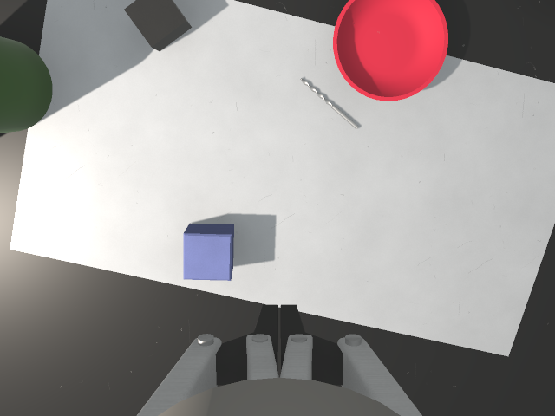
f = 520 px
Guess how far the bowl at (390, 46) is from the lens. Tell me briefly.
That's 398 millimetres.

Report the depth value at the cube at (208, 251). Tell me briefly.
Maybe 391 millimetres.

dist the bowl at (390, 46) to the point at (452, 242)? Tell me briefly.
My estimate is 167 millimetres.

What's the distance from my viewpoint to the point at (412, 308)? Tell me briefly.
Roughly 444 millimetres from the viewpoint.

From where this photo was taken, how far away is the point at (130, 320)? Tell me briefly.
Approximately 438 millimetres.

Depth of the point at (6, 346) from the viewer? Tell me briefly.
Roughly 439 millimetres.

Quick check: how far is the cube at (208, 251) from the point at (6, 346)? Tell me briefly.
~202 millimetres

